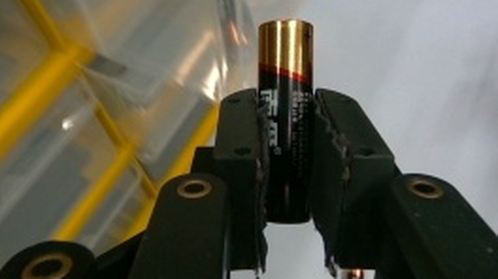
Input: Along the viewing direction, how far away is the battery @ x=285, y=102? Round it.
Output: ~9 centimetres
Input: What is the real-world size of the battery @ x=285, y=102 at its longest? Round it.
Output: ~5 centimetres
